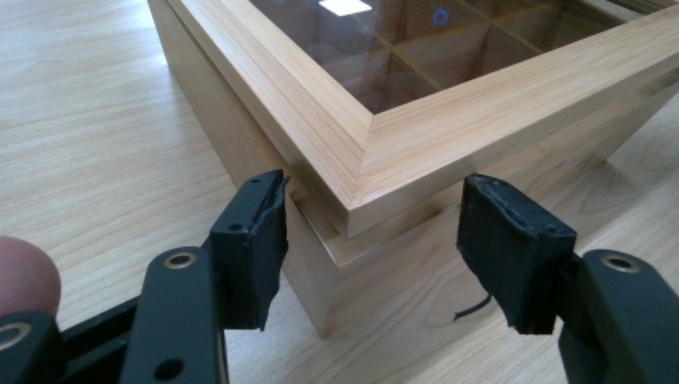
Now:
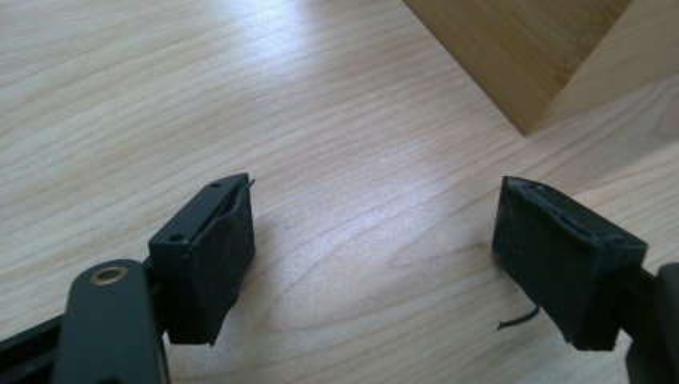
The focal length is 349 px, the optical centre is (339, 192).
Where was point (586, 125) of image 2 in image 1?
[374, 321]
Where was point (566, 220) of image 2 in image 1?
on the gripper
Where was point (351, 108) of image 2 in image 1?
hidden
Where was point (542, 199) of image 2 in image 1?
on the gripper
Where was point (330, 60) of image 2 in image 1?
hidden
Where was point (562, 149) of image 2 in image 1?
[352, 348]
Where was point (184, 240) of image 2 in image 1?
on the gripper
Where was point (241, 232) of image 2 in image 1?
on the gripper
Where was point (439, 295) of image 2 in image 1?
out of view
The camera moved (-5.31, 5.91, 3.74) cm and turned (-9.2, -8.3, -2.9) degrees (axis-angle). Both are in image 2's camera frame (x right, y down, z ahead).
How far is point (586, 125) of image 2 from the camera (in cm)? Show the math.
In image 1: (374, 321)
Lens distortion: small
Without the rotation = (374, 321) rotated by (9.2, 8.3, 2.9) degrees = (418, 265)
Parallax in x = 418 - 586 = -168 px
Pixels from centre = 418 - 339 = 79 px
Depth = (focal length · move right - pixels from centre · move ahead) / parallax = (349 · (-5.31) - 79 · 3.74) / (-168) = (-1853.19 - 295.46) / (-168) = -2148.65 / (-168) = 12.8 cm
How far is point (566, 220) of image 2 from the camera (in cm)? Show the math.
In image 1: it moves with the camera, so can't triangulate
Depth ≈ 6.7 cm
